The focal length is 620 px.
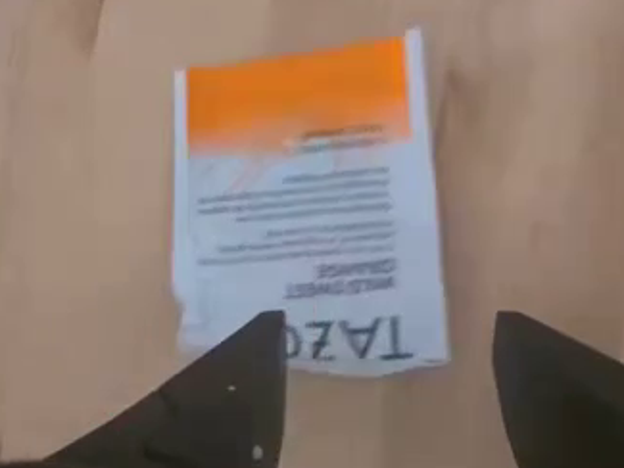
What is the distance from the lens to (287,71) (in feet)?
0.50

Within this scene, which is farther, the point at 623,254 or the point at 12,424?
the point at 12,424

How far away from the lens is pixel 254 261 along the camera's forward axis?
0.15 metres

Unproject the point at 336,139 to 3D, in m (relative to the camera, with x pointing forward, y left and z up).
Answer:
(0.148, -0.006, 0.023)

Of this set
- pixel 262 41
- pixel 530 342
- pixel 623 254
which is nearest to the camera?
pixel 530 342

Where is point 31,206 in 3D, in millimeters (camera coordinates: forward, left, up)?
(168, 74, 7)

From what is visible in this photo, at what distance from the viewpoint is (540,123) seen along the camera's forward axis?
0.14m

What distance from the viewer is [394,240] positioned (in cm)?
14.3

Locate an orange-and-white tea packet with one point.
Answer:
(304, 198)

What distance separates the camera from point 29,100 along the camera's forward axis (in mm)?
171

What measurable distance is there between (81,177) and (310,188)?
6.3 cm

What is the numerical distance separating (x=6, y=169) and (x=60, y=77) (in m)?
0.03

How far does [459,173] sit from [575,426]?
0.253ft

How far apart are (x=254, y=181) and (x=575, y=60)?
0.08 metres

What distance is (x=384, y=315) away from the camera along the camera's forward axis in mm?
143

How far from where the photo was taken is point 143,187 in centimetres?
16.2

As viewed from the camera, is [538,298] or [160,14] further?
[160,14]

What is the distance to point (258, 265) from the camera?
0.15 m
